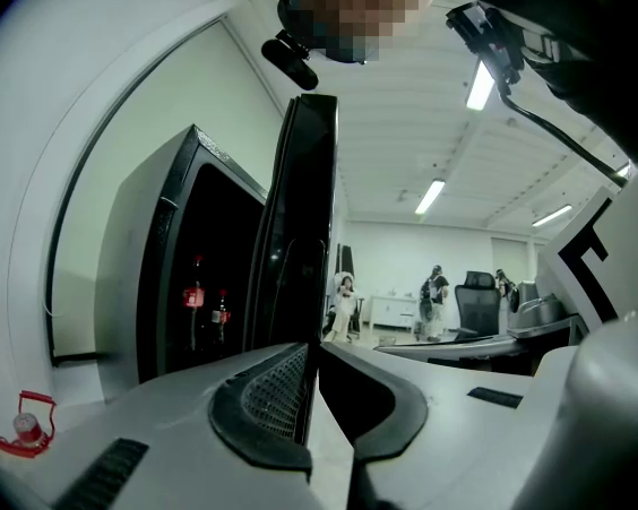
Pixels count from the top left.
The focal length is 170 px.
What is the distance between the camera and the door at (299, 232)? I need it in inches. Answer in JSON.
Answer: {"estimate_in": 4.3}
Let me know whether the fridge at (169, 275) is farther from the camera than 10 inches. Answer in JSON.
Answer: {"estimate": false}
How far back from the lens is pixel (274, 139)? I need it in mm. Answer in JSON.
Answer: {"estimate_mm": 1562}
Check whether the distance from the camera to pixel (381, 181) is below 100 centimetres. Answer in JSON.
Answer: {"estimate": false}
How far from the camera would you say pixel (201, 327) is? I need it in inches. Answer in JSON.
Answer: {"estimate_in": 15.0}
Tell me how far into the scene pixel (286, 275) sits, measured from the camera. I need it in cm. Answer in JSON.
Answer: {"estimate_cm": 10.7}
